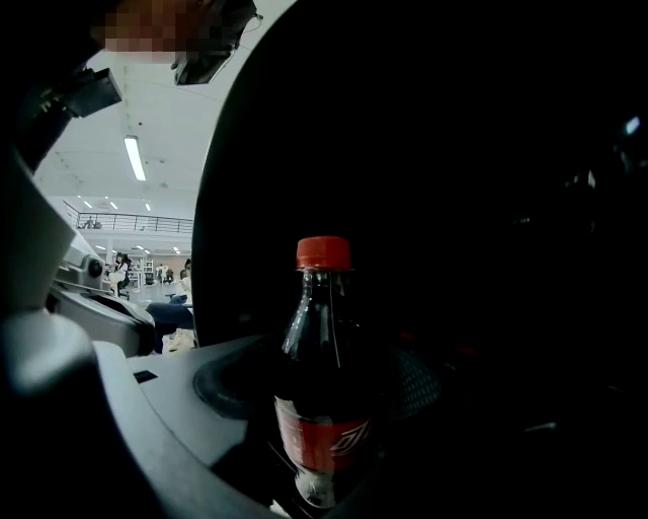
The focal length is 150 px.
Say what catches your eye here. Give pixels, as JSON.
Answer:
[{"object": "soda bottle", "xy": [321, 344]}]

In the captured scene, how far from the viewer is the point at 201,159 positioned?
1.938 meters
